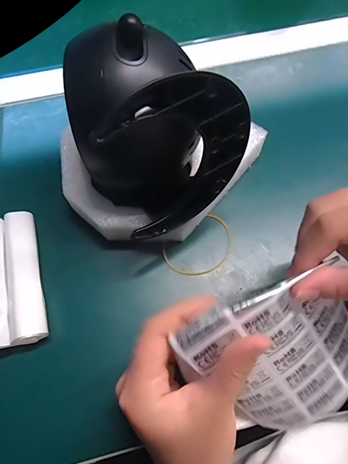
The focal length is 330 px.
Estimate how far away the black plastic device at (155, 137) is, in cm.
22.5
